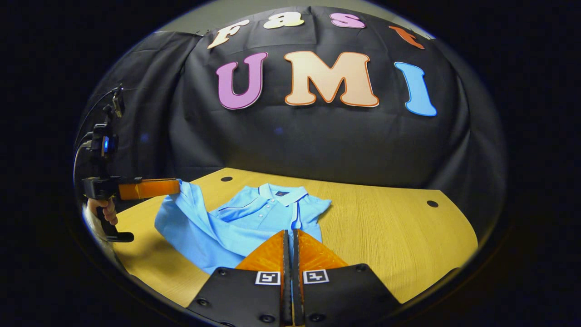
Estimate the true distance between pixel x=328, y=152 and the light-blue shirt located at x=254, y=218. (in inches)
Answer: 15.2 inches
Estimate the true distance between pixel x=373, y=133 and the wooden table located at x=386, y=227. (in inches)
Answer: 15.0 inches
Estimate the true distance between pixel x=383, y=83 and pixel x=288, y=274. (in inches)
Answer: 26.4 inches
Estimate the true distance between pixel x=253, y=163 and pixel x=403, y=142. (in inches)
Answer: 26.4 inches
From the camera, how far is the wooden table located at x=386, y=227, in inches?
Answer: 10.9 inches
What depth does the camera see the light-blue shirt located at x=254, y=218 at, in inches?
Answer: 13.4 inches
